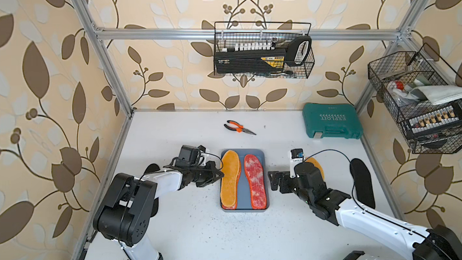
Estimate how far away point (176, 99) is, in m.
1.213
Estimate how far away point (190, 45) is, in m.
0.988
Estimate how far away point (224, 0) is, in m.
0.851
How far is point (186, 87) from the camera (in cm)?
114.9
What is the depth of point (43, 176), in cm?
70.9
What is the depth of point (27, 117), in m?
0.652
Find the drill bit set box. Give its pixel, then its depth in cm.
(450, 116), 66.3 cm
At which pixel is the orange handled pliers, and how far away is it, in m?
(239, 128), 1.144 m
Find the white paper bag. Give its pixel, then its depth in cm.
(434, 95), 65.2 cm
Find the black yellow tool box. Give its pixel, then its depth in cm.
(227, 60), 84.0 cm
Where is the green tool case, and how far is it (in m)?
(321, 120), 1.134 m
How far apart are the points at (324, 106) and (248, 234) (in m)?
0.718
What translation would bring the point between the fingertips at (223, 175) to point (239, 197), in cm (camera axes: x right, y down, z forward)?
6.5, 9.1, 1.0
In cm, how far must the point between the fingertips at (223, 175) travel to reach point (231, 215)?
15.4
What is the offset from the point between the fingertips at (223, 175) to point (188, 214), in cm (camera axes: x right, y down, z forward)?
-12.9, 13.8, -4.0
